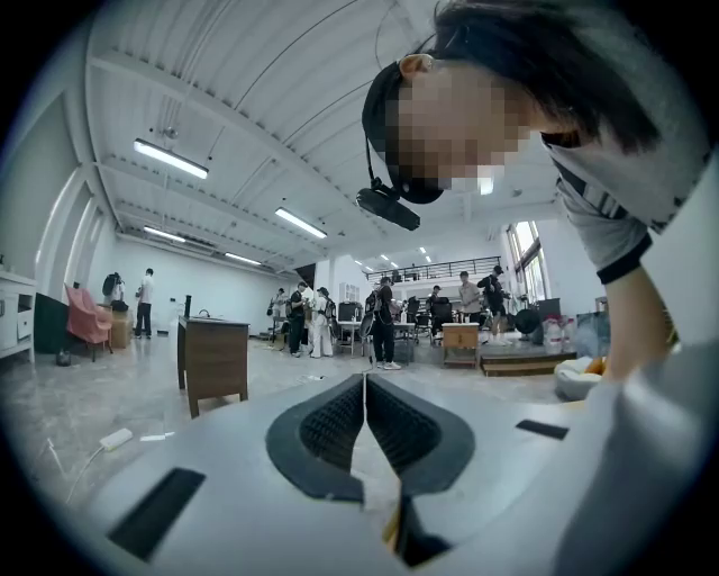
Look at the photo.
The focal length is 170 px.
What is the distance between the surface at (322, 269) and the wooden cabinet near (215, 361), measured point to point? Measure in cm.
Just about 430.8 centimeters.
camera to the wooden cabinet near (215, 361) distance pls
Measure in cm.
It's 92.8 centimeters away.
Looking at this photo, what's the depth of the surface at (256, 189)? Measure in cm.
It's about 241.2 centimeters away.
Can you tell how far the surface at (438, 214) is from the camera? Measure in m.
3.072 meters, roughly.
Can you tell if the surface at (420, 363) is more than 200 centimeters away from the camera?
Yes.
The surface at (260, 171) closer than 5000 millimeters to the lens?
Yes.
